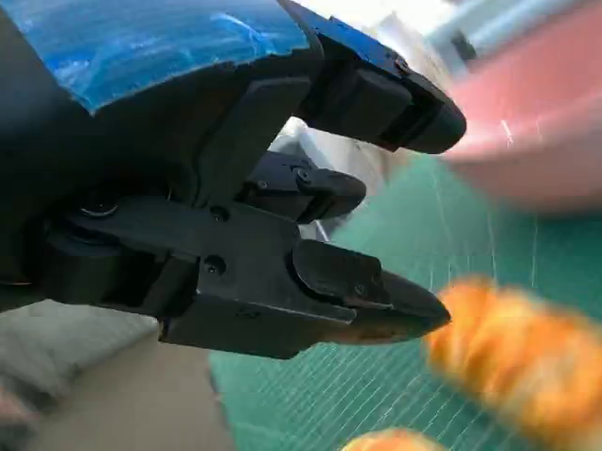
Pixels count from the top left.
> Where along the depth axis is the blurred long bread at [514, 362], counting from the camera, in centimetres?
~17.2 centimetres
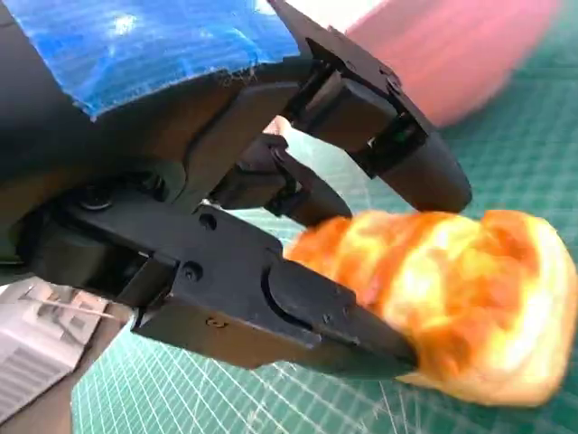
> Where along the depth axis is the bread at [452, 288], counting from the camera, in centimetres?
~9.7 centimetres
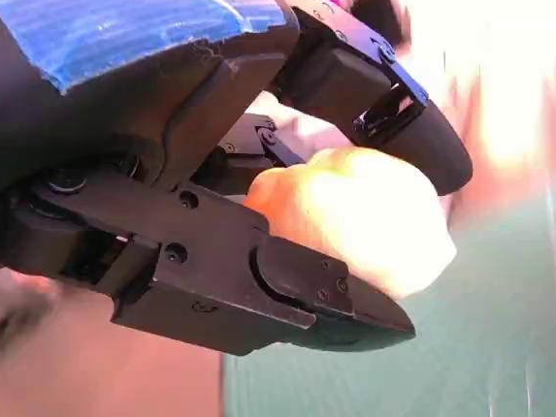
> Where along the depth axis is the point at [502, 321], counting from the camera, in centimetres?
~28.9 centimetres
